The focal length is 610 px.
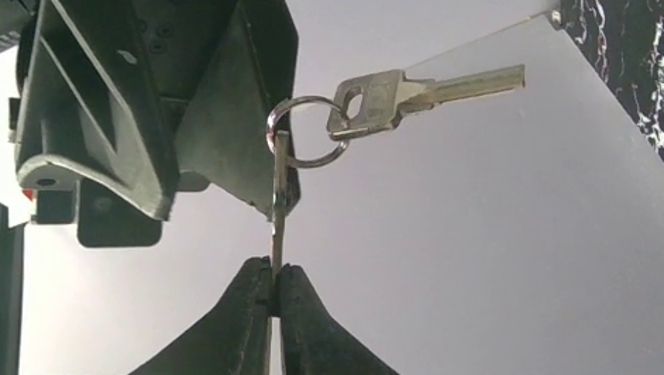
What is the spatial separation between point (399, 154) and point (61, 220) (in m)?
0.689

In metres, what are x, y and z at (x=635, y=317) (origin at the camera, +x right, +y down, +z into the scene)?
(0.341, 0.148, 0.710)

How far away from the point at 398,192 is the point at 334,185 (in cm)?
10.1

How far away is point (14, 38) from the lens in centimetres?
27.1

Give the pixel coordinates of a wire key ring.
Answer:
[300,130]

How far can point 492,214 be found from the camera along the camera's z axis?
828 millimetres

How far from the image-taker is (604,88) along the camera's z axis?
0.880m

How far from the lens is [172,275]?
958 millimetres

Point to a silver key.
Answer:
(278, 207)

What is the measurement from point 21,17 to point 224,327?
227mm

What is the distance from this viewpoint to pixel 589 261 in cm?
75.9

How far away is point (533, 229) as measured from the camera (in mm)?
802

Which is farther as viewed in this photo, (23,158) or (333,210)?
(333,210)

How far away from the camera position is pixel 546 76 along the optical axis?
3.015 ft

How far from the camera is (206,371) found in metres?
0.079

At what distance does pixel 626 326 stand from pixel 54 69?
69.3cm

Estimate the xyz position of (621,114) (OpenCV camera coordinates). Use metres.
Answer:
(0.385, -0.097, 0.847)

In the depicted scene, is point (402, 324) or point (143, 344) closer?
point (402, 324)

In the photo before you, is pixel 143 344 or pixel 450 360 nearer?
pixel 450 360
